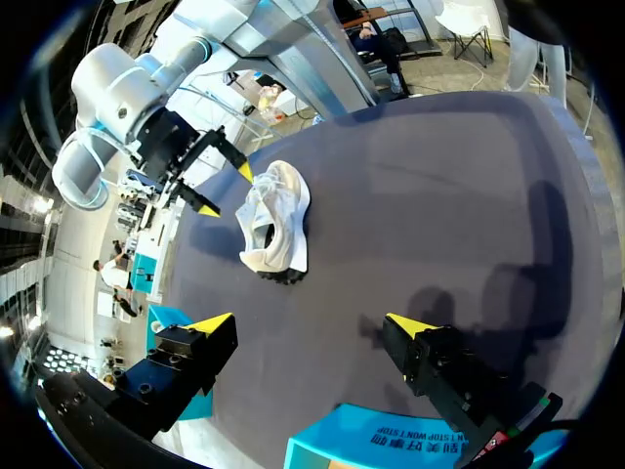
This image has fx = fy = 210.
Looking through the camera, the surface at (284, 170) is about 44.7 cm away.
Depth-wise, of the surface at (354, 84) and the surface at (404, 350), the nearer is the surface at (404, 350).
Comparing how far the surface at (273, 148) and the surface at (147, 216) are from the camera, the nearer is the surface at (273, 148).
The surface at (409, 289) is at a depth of 27.7 cm.
